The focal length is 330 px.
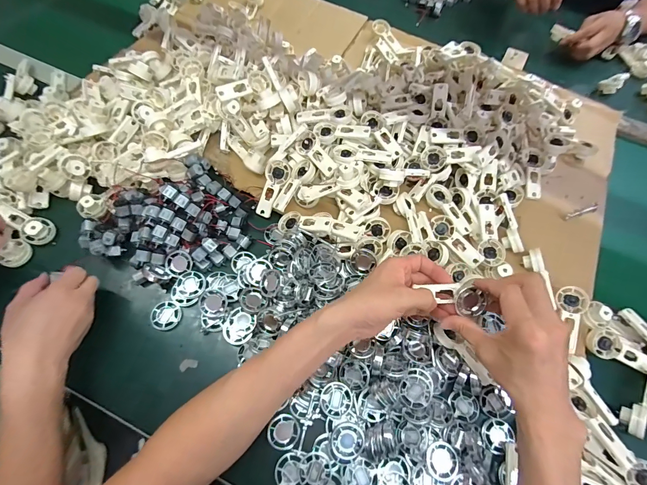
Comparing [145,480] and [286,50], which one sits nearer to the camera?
[145,480]

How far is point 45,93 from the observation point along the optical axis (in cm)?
61.5

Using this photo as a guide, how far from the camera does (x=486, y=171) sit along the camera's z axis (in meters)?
0.537

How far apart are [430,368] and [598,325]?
0.873 feet

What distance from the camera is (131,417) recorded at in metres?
0.435

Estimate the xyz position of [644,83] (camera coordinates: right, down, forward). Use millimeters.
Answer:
(706, -348, 724)

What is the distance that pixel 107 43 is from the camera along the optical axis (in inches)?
40.72

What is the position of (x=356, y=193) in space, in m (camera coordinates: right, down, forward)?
(0.050, -0.074, 0.501)

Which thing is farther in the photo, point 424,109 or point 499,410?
point 424,109

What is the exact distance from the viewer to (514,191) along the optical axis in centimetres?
54.7

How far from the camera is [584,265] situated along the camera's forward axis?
1.760 ft

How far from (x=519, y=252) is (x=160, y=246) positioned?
0.543m

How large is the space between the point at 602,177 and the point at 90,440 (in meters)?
0.997

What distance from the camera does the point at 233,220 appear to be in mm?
537

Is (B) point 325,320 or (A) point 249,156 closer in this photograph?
(B) point 325,320

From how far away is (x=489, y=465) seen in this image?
43.2 centimetres

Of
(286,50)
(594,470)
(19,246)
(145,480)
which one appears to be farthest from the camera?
(286,50)

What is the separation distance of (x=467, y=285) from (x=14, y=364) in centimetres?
49.7

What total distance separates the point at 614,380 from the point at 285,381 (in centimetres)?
45.8

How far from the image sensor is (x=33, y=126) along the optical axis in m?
0.543

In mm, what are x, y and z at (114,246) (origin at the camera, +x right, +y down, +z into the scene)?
(-311, 7, 499)

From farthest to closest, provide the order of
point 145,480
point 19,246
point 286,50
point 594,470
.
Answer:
point 286,50, point 19,246, point 594,470, point 145,480

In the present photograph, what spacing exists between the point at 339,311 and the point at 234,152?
0.355 m
